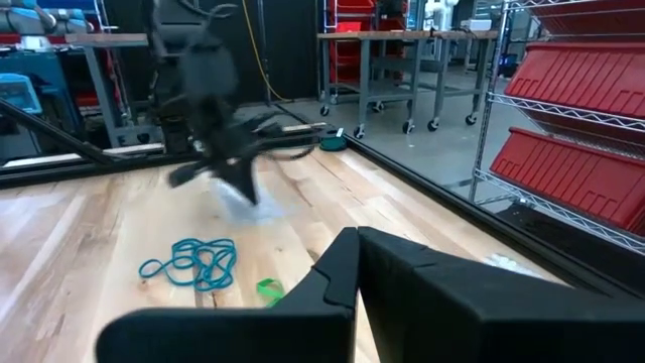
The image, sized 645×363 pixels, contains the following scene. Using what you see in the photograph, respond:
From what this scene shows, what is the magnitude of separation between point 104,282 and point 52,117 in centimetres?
249.1

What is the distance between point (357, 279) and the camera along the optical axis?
0.230 ft

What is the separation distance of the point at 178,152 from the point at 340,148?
34.8cm

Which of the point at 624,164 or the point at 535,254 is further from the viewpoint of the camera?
the point at 624,164

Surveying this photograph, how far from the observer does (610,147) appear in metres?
1.07

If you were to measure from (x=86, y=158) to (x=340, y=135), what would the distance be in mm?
507

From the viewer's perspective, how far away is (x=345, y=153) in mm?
720

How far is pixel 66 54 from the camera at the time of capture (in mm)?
2234

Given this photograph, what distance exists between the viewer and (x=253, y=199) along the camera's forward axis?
1.593 feet

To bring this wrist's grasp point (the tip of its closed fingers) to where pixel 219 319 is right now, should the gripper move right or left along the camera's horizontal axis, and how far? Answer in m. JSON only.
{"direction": "left", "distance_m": 0.022}

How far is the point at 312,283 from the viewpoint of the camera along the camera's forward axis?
0.217 feet

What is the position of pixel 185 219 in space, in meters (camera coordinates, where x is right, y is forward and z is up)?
(-0.200, 0.470, -0.052)

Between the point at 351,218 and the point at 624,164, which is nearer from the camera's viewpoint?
the point at 351,218

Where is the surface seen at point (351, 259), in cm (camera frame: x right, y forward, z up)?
(0.7, 7.9, -1.8)

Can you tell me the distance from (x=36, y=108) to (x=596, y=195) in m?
2.88

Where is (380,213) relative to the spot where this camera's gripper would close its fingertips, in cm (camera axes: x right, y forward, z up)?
(7.2, 36.8, -2.6)

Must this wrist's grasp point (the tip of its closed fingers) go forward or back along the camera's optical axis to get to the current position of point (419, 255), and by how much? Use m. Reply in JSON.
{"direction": "back", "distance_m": 0.035}

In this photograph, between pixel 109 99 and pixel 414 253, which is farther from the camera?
pixel 109 99

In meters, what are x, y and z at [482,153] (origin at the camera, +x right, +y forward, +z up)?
(0.687, 1.411, 0.128)

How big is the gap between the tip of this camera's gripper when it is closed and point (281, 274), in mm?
266

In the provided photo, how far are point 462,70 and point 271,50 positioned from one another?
254.0 centimetres

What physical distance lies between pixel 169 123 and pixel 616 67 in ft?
4.12

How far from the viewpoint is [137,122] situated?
2.66 meters

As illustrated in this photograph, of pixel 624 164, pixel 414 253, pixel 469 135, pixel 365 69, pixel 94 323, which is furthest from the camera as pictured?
pixel 469 135

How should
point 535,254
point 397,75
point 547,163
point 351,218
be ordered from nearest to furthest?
point 535,254, point 351,218, point 547,163, point 397,75

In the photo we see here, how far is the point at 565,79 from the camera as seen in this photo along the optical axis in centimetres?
108.4

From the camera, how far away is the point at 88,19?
2.52 m
